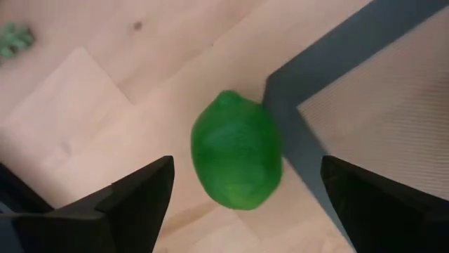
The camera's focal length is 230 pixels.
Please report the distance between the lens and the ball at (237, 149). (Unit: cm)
Approximately 11.2 centimeters.
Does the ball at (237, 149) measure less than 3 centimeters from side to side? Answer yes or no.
No.
